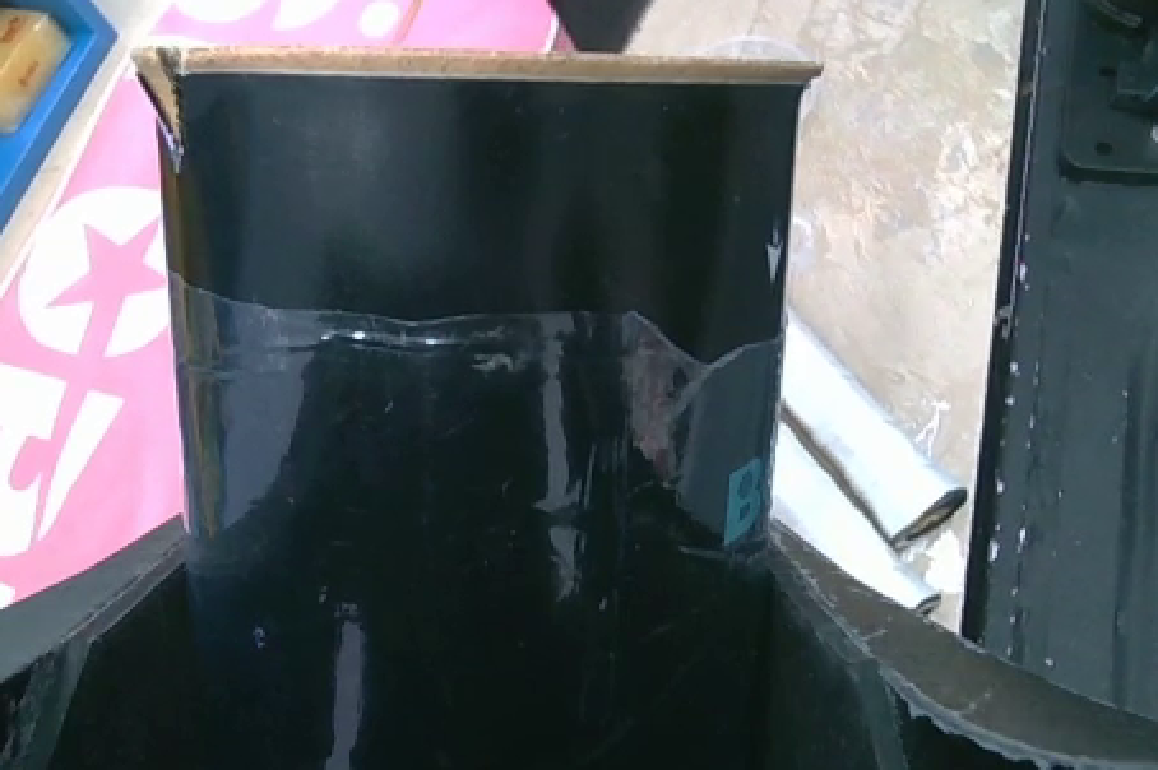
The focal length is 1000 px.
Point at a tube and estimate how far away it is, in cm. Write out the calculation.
Pixel: (871, 444)
Edge pixels: (825, 457), (878, 406)
Size in the image = √((878 − 825)² + (457 − 406)²) = 74 px
Actual size ≈ 2.6 cm
Distance = focal length × actual size ÷ size in the image = 1000 × 2.6 ÷ 74 = 35.1 cm
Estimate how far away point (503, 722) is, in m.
0.089
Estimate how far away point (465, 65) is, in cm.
7.4
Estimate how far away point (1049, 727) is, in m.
0.071
